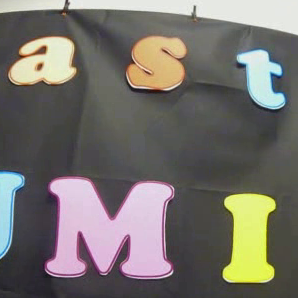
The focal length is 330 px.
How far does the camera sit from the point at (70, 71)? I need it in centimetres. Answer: 105.4
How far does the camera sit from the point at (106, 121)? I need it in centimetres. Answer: 99.0
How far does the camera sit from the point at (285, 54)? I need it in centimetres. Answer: 114.9
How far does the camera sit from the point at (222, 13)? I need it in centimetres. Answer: 126.8
